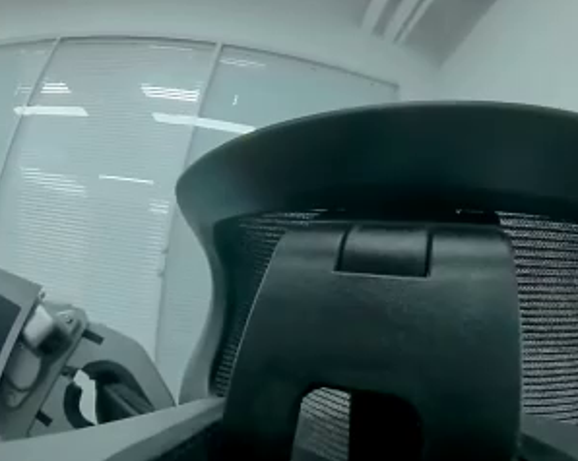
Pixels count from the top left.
Comparing point (429, 16) and point (160, 283), the more distant object is point (429, 16).
Point (148, 349) is at a depth of one hundred twenty-nine centimetres.
Seen from the camera, point (167, 12) lies at a depth of one hundred sixty-one centimetres.
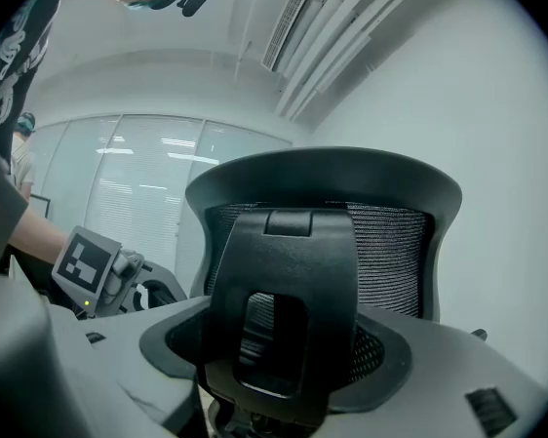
Comparing point (383, 122) and point (163, 147), the more distant object is point (163, 147).
Point (224, 106) is at a depth of one hundred fifty-two centimetres.
Seen from the camera, point (212, 133) lies at a depth of one hundred forty-five centimetres.
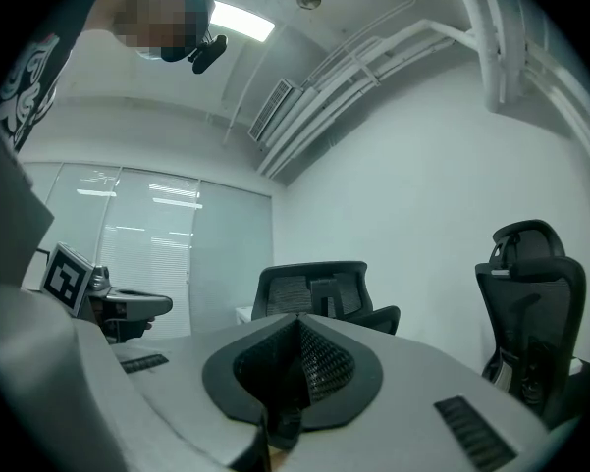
Comparing point (408, 183) and point (243, 255), the more distant object is point (243, 255).
Point (359, 254) is at a depth of one hundred twenty-eight centimetres.
Seen from the camera, point (320, 260) lies at a depth of one hundred sixty-nine centimetres.
